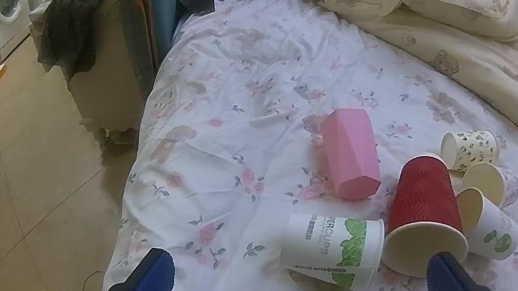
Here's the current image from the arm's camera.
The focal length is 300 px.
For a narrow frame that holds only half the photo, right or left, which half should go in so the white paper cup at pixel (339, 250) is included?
right
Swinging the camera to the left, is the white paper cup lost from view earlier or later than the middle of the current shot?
earlier
